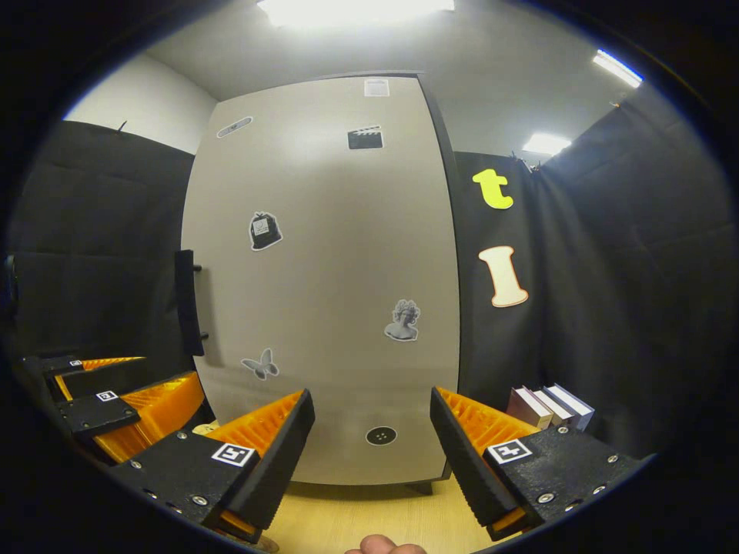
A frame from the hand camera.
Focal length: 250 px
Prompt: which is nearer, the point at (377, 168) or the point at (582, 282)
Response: The point at (377, 168)

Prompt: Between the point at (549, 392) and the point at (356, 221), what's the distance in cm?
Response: 54.0 centimetres

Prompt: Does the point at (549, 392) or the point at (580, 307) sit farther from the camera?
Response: The point at (580, 307)

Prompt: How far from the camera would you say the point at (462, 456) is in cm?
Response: 7.3 centimetres

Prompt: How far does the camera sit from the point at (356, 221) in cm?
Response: 27.6 centimetres

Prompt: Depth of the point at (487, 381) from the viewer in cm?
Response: 84.5 centimetres

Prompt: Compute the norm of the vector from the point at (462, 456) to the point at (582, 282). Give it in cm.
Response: 108.4 centimetres

